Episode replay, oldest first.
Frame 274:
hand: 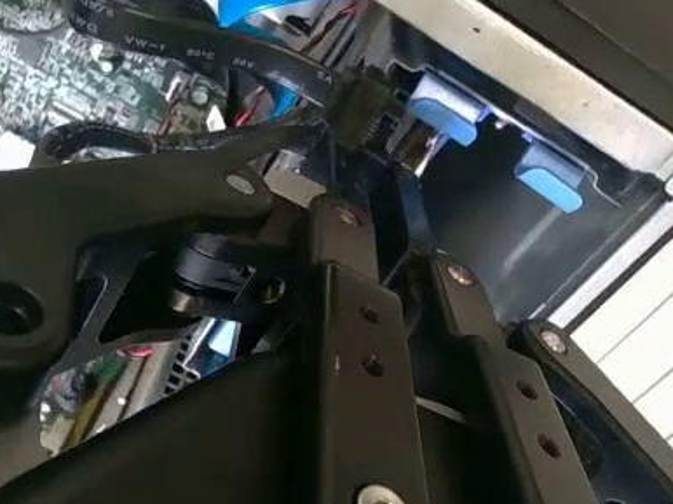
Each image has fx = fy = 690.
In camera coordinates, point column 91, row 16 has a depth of 4 inches.
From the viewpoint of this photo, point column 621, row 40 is 5 inches away.
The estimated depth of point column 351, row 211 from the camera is 5 inches.
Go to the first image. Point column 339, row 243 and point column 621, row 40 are 3 inches apart.
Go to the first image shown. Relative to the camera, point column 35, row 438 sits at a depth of 3 inches.
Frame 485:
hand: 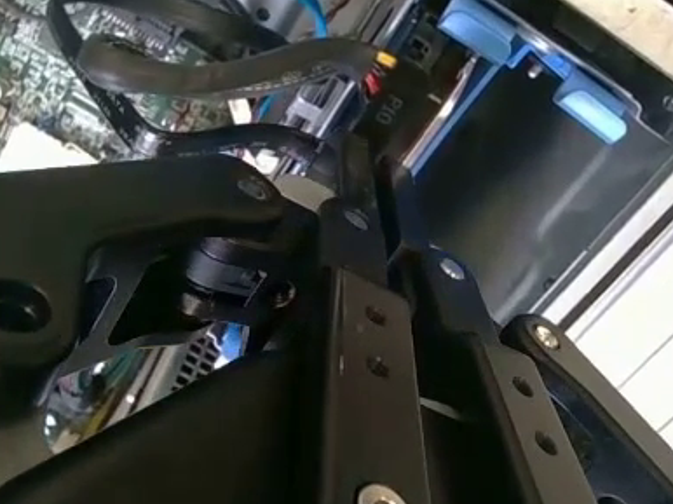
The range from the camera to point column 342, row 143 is 6 inches.
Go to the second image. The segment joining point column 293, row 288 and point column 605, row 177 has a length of 4 inches.
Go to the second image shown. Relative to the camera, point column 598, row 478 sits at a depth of 4 inches.
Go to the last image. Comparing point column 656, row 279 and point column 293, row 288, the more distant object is point column 656, row 279.
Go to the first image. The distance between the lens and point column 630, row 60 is 5 inches.
